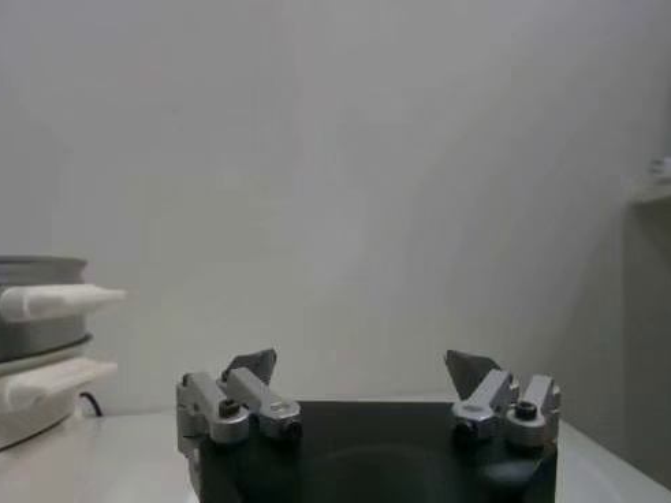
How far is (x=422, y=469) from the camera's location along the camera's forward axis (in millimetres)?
127

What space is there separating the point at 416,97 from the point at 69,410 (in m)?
0.62

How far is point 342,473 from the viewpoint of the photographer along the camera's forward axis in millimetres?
124

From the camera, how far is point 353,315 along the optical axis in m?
0.70

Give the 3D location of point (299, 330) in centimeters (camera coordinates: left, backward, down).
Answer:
(5.5, -69.6, 12.2)

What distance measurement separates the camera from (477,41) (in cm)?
71.7

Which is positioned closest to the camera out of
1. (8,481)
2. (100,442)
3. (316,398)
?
(8,481)

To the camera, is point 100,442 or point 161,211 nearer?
point 100,442

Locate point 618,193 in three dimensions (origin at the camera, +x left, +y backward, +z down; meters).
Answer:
(-0.472, -0.735, -0.097)

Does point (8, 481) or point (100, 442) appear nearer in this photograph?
point (8, 481)

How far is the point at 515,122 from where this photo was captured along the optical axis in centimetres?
72.2

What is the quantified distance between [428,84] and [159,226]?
1.571 ft

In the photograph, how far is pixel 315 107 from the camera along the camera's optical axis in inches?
27.61

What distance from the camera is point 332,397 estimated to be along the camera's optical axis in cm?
69.4

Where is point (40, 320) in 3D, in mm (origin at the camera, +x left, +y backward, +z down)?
(221, -334, 51)

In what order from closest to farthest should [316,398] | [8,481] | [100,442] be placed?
[8,481] → [100,442] → [316,398]

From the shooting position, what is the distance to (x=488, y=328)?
2.346 ft

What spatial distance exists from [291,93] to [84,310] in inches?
18.86

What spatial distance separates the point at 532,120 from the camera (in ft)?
2.38

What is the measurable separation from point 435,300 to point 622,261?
0.33 m

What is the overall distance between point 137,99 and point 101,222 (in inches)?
7.76

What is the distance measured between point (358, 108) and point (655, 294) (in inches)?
22.96
